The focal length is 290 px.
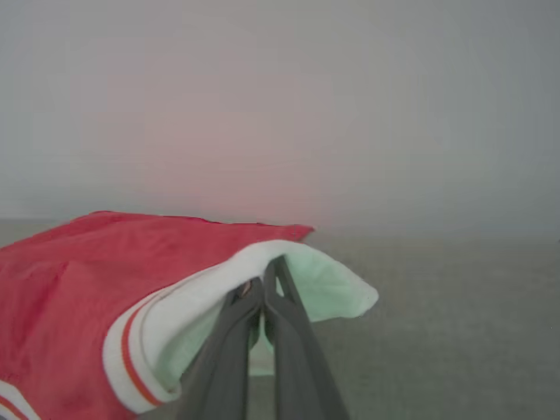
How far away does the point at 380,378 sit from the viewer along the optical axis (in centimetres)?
18.4

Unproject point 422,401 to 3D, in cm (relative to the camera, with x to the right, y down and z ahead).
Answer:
(8.4, 11.3, 17.3)

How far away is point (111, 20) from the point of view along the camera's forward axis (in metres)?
0.245

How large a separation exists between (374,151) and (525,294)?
18.0 cm

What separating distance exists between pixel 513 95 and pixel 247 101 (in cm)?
24.1

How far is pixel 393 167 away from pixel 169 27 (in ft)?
0.881

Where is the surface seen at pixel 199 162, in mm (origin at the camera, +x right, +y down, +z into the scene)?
(-105, -61, 363)

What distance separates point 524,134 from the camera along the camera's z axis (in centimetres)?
28.6

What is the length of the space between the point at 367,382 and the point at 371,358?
15mm

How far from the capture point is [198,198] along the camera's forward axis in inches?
16.27

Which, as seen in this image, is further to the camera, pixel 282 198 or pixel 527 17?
pixel 282 198

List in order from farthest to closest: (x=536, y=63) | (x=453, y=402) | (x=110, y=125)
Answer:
(x=110, y=125) → (x=536, y=63) → (x=453, y=402)

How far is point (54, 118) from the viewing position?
33.7cm

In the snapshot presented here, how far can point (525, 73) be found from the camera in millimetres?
246

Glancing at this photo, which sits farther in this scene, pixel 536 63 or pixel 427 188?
pixel 427 188

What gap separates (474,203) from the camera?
356mm

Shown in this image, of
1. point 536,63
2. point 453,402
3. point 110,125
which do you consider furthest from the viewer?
point 110,125

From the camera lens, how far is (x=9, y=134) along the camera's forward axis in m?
0.364

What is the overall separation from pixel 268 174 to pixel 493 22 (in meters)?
0.247

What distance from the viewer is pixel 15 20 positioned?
0.818ft

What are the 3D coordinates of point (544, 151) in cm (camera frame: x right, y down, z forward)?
(26.3, -5.8, 29.8)

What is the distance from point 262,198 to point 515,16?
0.299 metres
